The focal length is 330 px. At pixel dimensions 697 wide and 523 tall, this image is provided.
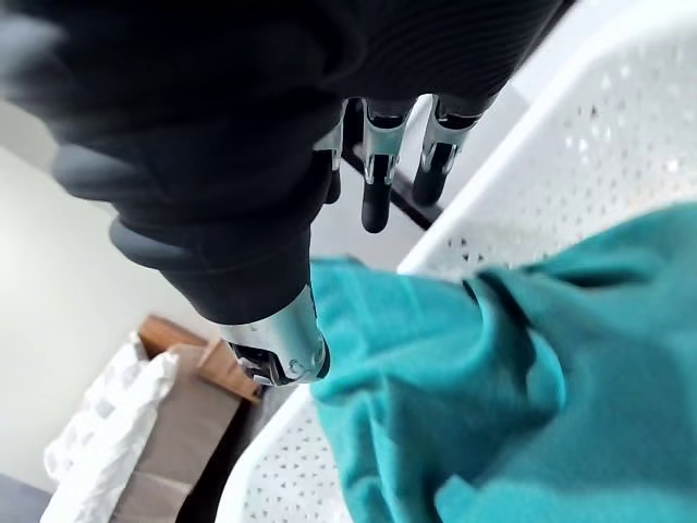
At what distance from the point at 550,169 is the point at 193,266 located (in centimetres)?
21.3

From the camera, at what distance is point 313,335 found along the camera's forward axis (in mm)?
95

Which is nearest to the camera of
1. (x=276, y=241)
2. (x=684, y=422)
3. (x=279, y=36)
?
(x=279, y=36)

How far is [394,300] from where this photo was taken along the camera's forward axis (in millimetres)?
197

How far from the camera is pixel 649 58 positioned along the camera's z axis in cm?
15.5

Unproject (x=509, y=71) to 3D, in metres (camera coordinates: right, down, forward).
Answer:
(0.038, -0.046, 0.074)

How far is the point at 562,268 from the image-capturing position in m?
0.18

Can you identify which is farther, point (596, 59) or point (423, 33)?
point (596, 59)

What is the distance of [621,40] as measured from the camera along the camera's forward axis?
15.7cm

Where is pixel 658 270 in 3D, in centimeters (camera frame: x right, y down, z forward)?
(15.0, -0.1, 15.2)

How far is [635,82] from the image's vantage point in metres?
0.16

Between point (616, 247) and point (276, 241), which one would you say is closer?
point (276, 241)

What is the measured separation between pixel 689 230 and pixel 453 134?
4.69 inches

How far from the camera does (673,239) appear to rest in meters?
0.15

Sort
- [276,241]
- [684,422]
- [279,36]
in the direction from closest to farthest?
[279,36], [276,241], [684,422]

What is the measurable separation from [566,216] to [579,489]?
0.15 metres

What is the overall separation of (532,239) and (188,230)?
8.59 inches

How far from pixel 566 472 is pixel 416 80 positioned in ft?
0.48

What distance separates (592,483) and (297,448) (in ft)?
0.63

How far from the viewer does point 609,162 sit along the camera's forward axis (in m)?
0.19

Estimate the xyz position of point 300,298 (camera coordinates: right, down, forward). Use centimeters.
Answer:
(-1.0, 0.6, 8.4)

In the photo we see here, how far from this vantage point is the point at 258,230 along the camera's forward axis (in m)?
0.06

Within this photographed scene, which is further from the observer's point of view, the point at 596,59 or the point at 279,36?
the point at 596,59
